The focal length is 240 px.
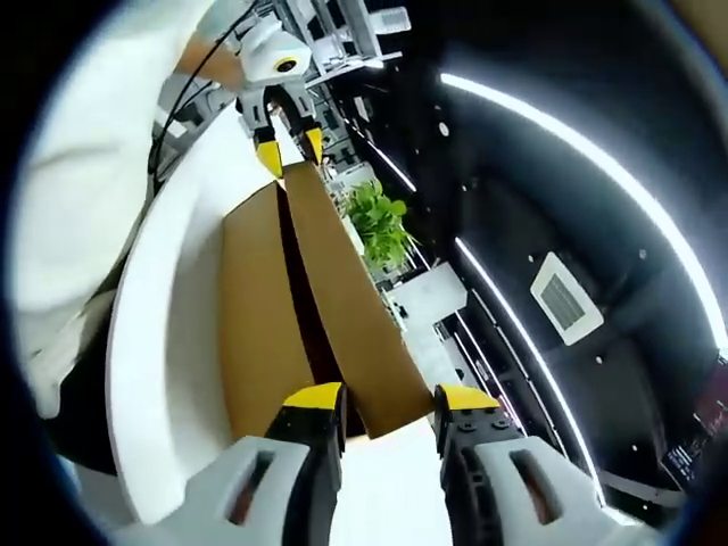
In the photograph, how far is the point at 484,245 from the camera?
146.29 inches

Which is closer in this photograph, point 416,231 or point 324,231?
point 324,231

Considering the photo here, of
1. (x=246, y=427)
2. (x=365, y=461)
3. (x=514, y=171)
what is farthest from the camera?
(x=514, y=171)

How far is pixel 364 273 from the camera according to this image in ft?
0.49

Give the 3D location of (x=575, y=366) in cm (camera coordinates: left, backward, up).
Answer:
(-271.0, -238.3, -126.2)

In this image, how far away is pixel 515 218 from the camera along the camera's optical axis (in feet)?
8.62

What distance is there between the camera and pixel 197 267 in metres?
0.18

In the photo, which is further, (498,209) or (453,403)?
(498,209)

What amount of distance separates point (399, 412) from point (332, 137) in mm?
6074

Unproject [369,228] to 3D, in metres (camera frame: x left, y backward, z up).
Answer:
(0.049, -0.863, 0.180)

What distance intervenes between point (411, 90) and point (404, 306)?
4273mm

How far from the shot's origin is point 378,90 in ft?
12.53

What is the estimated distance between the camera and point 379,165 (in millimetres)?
5193

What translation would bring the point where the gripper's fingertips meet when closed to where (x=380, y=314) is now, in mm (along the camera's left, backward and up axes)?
(12, -4, 35)

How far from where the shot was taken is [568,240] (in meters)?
1.92

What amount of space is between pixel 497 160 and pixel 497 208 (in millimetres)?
717

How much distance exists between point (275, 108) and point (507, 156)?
273.0 cm

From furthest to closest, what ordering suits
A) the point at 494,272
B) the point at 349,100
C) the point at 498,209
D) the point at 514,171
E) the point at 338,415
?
the point at 349,100
the point at 494,272
the point at 498,209
the point at 514,171
the point at 338,415

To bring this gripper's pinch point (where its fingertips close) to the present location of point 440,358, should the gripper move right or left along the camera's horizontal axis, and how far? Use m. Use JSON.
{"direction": "right", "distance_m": 0.309}

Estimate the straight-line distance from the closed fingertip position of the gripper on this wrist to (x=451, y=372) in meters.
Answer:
1.22

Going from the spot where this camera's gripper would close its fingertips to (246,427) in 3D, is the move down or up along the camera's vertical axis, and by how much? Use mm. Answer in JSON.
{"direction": "down", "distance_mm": 50}

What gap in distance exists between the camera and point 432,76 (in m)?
2.34

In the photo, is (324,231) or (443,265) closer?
(324,231)

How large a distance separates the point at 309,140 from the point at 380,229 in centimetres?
62.7

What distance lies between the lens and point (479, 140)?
2.45 m

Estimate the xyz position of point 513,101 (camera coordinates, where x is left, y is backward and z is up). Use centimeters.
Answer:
(-112.6, -140.9, 151.2)

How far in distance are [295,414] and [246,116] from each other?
290mm
